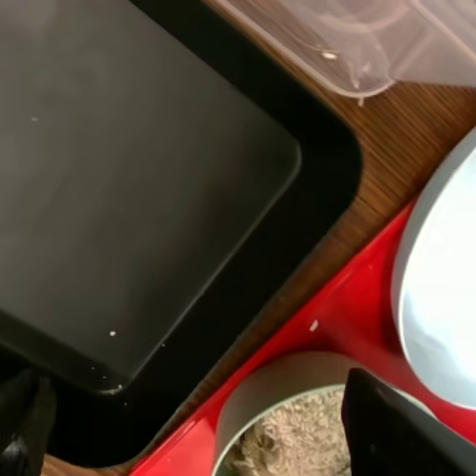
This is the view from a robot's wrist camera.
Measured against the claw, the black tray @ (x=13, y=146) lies left.
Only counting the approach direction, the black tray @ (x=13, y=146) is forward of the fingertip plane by 11.1 centimeters.
